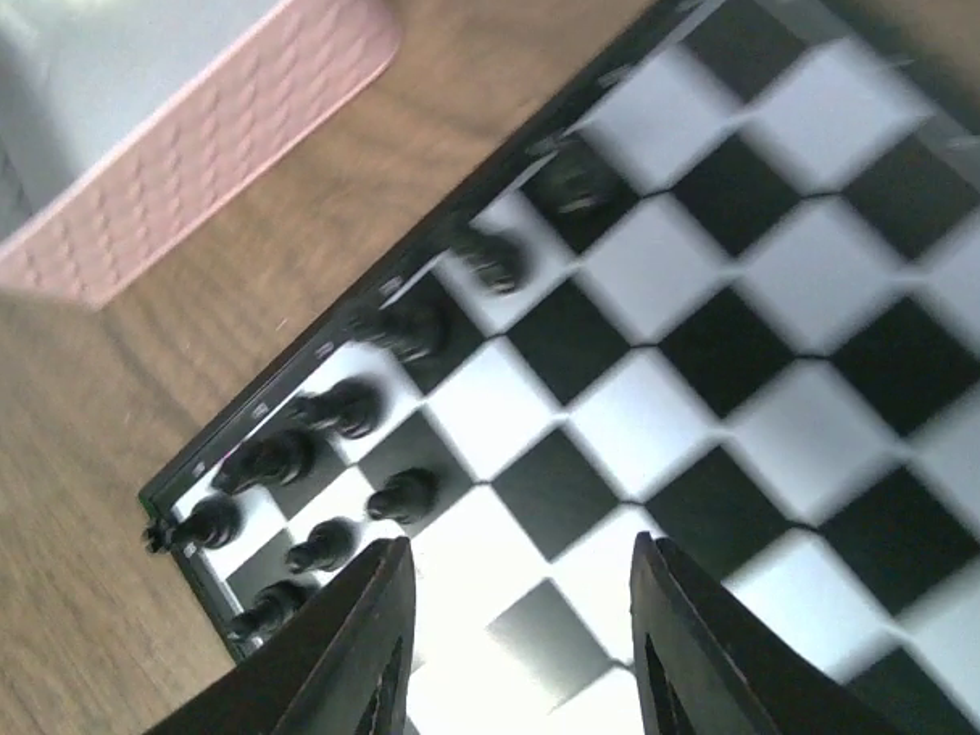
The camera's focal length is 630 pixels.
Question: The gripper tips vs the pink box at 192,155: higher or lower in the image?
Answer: lower

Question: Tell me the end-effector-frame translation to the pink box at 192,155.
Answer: left 11 cm, up 4 cm and forward 15 cm

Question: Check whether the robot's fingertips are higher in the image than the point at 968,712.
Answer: yes

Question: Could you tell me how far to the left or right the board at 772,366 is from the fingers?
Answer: right 7 cm

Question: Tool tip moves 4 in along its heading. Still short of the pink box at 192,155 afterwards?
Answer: yes

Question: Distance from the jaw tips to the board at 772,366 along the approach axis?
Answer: 8 cm

